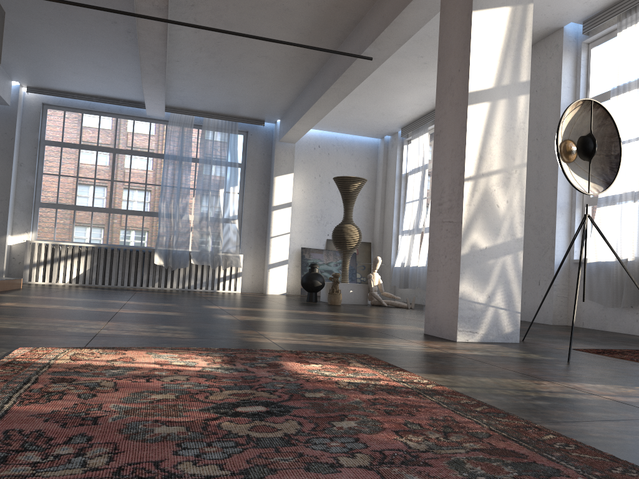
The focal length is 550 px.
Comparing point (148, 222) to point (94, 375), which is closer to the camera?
point (94, 375)

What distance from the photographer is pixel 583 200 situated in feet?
23.8

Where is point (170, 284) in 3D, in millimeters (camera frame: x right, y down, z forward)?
(-3719, 699, 11881)

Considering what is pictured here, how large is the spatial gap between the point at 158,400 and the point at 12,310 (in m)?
3.83

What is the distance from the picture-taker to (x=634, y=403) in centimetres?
228

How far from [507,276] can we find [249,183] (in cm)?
917

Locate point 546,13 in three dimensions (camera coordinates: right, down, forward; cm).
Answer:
(259, -304, 704)

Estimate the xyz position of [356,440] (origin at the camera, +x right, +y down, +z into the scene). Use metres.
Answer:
(0.04, 0.52, 1.51)

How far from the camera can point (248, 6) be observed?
7310 millimetres

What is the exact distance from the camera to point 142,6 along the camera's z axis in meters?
6.46

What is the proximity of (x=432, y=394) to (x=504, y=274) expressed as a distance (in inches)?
101

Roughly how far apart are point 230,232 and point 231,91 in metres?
3.01

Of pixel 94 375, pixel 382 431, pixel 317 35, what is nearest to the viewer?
pixel 382 431

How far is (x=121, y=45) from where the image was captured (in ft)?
29.0

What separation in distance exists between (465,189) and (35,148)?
33.7 ft

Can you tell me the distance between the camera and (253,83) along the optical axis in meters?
10.3

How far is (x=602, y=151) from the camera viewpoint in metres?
4.38

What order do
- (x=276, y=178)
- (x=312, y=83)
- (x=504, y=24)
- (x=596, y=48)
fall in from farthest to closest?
(x=276, y=178), (x=312, y=83), (x=596, y=48), (x=504, y=24)

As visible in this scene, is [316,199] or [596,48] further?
[316,199]

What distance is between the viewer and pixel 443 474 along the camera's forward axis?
128cm

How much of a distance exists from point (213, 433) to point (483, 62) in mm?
3963

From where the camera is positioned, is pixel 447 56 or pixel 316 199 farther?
pixel 316 199

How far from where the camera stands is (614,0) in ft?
21.8
